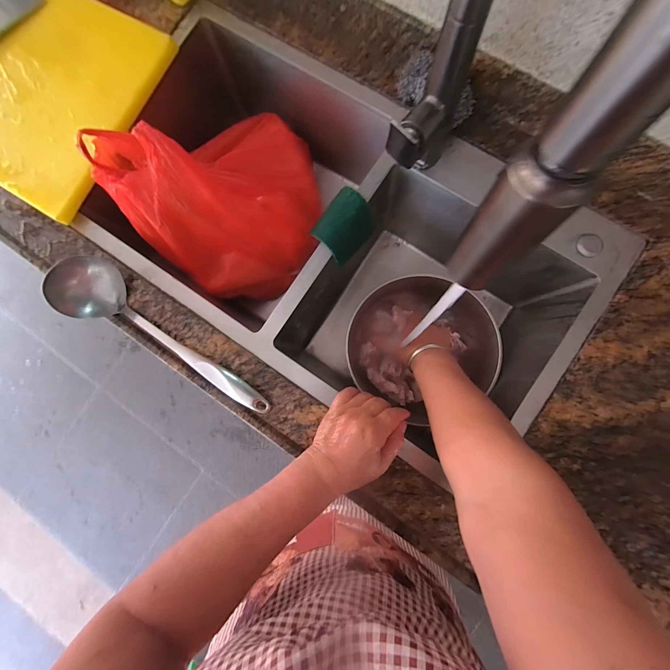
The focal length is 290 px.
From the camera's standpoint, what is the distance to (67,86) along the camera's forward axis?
0.49m

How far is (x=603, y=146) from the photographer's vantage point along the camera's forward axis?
9.8 cm

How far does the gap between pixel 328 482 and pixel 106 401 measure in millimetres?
1536

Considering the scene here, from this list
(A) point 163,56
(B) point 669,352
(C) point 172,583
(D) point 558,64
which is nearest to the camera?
(C) point 172,583

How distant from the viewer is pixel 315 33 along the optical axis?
455 mm

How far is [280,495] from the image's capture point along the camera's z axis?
314 mm

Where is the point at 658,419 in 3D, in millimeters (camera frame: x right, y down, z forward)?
(402, 105, 355)

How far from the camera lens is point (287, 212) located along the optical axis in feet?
1.73

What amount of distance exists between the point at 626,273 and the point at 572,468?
26.1cm

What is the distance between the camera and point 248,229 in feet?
1.64

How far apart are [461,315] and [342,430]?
1.122 ft

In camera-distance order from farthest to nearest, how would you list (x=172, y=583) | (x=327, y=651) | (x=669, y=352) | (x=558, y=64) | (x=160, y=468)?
(x=160, y=468)
(x=669, y=352)
(x=558, y=64)
(x=172, y=583)
(x=327, y=651)

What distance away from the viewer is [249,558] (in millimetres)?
292

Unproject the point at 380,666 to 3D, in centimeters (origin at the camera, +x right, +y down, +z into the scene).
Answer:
(2.7, 20.0, 17.3)

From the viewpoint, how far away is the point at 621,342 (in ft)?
1.21

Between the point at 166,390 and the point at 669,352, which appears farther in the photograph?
the point at 166,390

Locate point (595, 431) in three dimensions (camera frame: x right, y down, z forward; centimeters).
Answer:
(33.0, 12.3, 36.3)

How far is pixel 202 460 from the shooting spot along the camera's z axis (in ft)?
4.12

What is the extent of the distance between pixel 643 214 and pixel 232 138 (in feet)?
2.12

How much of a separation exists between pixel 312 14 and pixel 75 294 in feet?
1.83

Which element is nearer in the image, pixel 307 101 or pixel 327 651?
pixel 327 651

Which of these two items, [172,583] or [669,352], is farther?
[669,352]

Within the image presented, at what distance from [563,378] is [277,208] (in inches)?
20.11
